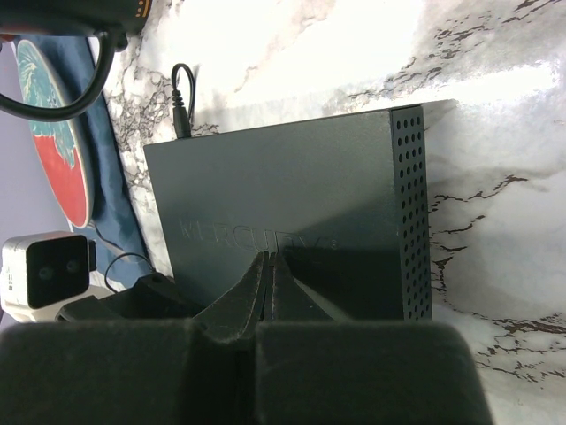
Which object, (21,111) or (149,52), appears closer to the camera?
(21,111)

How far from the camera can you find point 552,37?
0.089m

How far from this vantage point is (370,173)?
0.357 ft

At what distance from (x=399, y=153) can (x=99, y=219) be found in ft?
1.317

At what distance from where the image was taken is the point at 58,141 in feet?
1.470

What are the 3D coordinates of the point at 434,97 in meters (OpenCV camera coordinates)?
(0.049, -0.038, 0.114)

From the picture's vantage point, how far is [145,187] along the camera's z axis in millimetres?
313

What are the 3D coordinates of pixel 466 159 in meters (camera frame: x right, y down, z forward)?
(0.059, -0.018, 0.112)

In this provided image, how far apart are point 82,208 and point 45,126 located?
0.136 m

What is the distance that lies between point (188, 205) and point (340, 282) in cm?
9.8

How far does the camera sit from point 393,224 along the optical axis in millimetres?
109

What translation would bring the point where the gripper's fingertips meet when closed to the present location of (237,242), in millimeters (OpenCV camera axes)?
(-17, -6, 19)

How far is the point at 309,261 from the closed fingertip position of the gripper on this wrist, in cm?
1.9

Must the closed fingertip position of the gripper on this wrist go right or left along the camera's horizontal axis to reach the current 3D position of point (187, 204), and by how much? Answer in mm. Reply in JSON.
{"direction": "left", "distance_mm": 47}

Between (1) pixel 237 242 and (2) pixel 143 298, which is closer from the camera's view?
(1) pixel 237 242

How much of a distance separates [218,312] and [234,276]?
0.096 metres

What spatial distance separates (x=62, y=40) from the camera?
33.4 cm

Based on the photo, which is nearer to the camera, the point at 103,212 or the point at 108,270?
the point at 103,212

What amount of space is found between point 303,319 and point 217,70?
158mm

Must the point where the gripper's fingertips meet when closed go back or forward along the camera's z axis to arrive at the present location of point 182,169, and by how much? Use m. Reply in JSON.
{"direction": "forward", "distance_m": 0.032}

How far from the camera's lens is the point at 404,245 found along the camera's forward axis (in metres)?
0.112

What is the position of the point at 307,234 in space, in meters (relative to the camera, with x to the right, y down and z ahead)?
(0.008, 0.008, 0.135)

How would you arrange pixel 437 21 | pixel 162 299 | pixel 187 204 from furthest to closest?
pixel 162 299, pixel 187 204, pixel 437 21

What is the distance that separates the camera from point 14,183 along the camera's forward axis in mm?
590

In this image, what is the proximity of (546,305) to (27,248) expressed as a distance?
254mm

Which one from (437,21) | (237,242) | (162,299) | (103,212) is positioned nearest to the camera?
(437,21)

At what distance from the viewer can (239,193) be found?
156 millimetres
